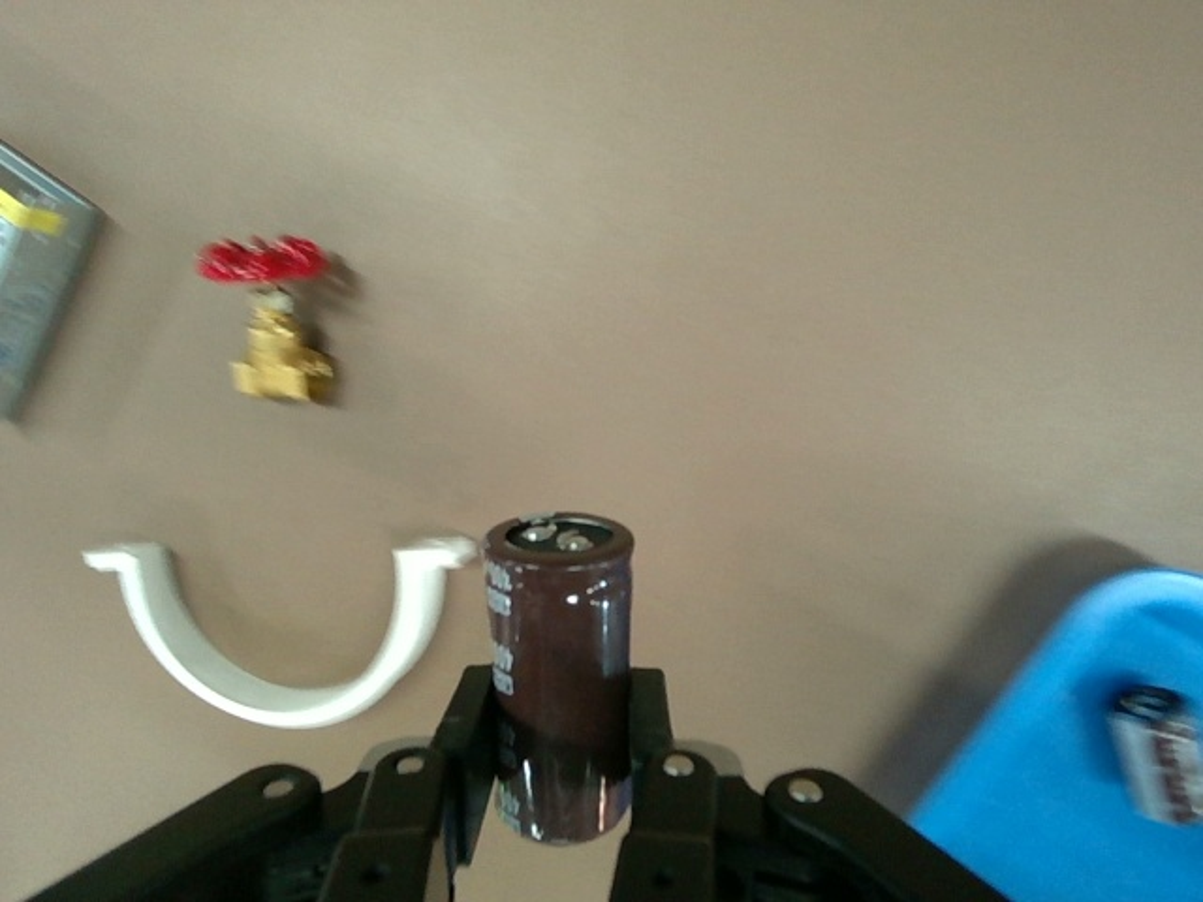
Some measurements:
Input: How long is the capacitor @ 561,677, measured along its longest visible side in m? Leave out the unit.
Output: 0.067
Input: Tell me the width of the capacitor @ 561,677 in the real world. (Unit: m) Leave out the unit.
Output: 0.027
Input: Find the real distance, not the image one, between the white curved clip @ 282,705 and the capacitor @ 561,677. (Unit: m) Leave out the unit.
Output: 0.294
